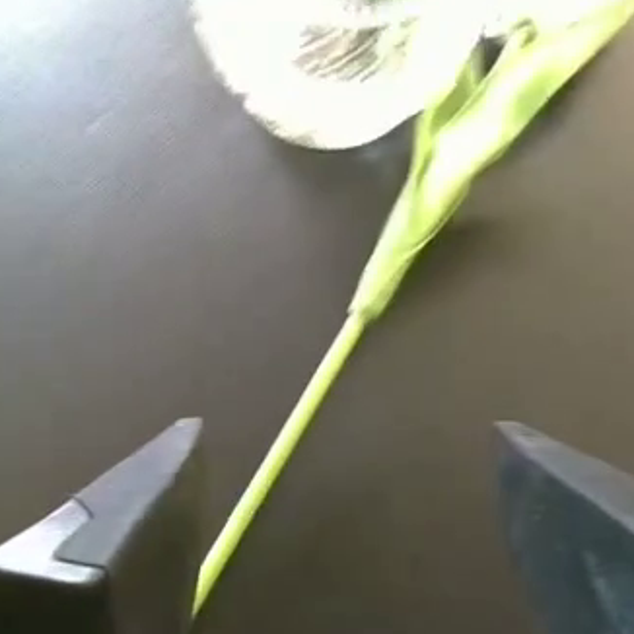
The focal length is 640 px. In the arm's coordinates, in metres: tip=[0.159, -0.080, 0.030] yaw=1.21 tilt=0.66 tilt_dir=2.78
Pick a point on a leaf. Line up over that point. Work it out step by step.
Leaf: pixel (347, 341)
Spot straight below the gripper: (357, 478)
Error right in the picture ≈ -0.001 m
Error up in the picture ≈ 0.035 m
Picture right, in the arm's axes = (cos(yaw), sin(yaw)) = (cos(1.21), sin(1.21)) = (0.353, 0.936)
Picture up, in the arm's axes = (-sin(yaw), cos(yaw)) = (-0.936, 0.353)
Move = error right · picture right + error up · picture up = -0.001 · (0.353, 0.936) + 0.035 · (-0.936, 0.353) = (-0.033, 0.011) m
Target = tip + move = (0.159, -0.080) + (-0.033, 0.011) = (0.126, -0.069) m
Length of the move = √((-0.033)² + 0.011²) = 0.035 m
Lined up to begin with (within 0.02 m)? 0.035 ≥ 0.02, so no
